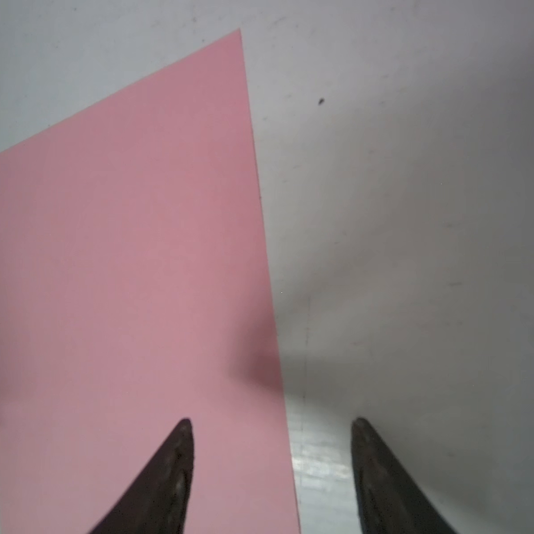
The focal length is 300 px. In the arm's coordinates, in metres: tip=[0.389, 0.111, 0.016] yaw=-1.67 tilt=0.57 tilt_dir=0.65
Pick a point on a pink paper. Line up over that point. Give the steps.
Pink paper: at (114, 227)
Spot straight below the gripper: (285, 412)
Gap right in the picture ≈ -0.082 m
Gap up in the picture ≈ 0.063 m
Picture right, in the arm's axes = (cos(yaw), sin(yaw)) = (cos(-1.67), sin(-1.67)) = (-0.099, -0.995)
Picture up, in the arm's axes = (-sin(yaw), cos(yaw)) = (0.995, -0.099)
Move = gap right × picture right + gap up × picture up = -0.082 × (-0.099, -0.995) + 0.063 × (0.995, -0.099) = (0.071, 0.075) m
Goal = tip + move = (0.389, 0.111) + (0.071, 0.075) = (0.460, 0.186) m
Distance to move = √(0.071² + 0.075²) = 0.103 m
Lined up to begin with (within 0.02 m)? 0.103 ≥ 0.02, so no
